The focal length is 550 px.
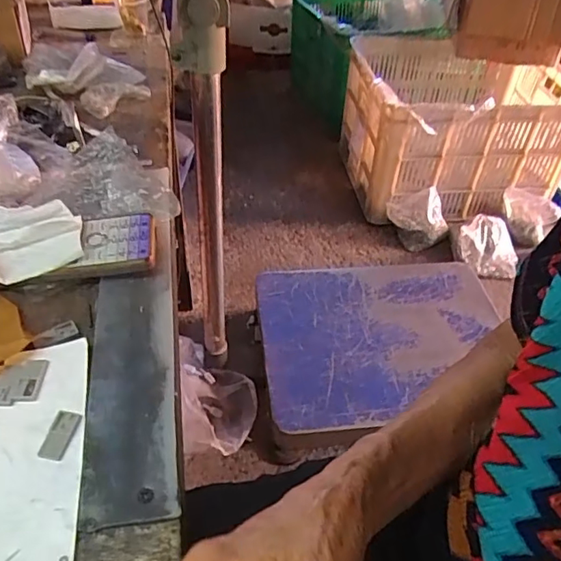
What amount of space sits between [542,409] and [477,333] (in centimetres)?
91.3

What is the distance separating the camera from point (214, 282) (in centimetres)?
99.1

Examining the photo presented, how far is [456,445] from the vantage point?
0.317 meters

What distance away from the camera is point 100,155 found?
0.482 metres

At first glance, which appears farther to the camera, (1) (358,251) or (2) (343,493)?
(1) (358,251)

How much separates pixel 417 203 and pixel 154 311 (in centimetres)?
124.9

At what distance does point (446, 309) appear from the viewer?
119.4cm

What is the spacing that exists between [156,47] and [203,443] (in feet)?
2.164

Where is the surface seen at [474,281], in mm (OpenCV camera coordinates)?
(450, 3, 1263)

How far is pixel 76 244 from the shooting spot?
419 millimetres

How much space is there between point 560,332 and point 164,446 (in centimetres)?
22.0

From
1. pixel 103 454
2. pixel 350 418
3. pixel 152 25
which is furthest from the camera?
pixel 350 418

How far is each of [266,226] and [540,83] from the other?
0.957 metres

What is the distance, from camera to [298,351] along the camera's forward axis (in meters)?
1.091

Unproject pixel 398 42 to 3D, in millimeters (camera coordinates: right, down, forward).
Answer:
(355, -720, 1642)

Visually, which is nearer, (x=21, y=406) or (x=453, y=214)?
(x=21, y=406)

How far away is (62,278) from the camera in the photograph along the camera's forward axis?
41.2 centimetres

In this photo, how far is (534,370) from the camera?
28.7 cm

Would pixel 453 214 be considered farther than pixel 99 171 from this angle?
Yes

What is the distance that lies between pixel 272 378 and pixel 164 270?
0.629 metres

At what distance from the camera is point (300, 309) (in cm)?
118.5

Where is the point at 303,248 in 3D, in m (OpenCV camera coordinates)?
(0.065, -0.089, 1.527)

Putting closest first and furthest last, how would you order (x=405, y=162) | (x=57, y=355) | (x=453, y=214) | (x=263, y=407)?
(x=57, y=355), (x=263, y=407), (x=405, y=162), (x=453, y=214)
